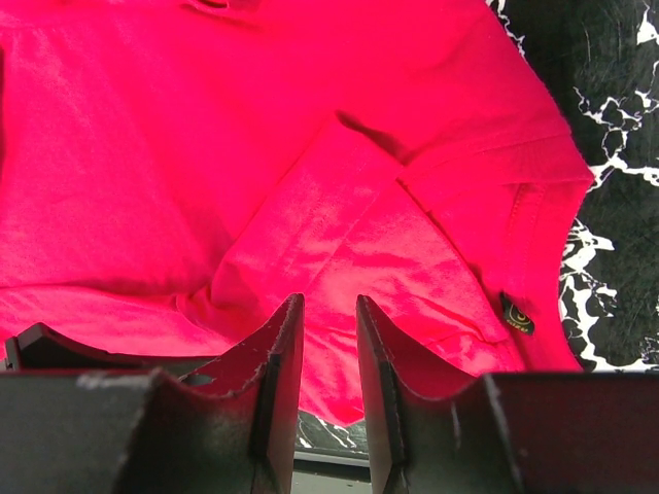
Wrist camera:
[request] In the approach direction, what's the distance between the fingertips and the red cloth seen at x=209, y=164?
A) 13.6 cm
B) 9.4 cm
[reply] B
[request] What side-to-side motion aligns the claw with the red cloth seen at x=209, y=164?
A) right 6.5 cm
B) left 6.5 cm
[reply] B
